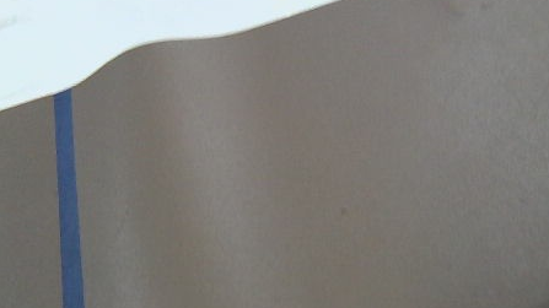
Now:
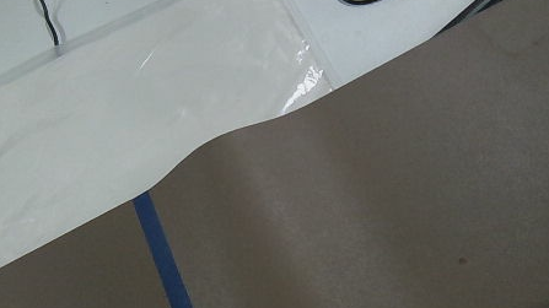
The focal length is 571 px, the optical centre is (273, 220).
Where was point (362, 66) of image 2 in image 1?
hidden
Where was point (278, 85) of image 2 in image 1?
hidden
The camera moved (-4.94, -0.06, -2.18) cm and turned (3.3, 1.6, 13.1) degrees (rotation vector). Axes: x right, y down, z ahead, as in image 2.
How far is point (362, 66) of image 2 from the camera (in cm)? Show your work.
Match in image 1: hidden, so can't triangulate
Depth ≈ 44.3 cm
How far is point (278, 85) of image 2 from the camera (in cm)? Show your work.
Match in image 1: hidden, so can't triangulate
Depth ≈ 45.6 cm
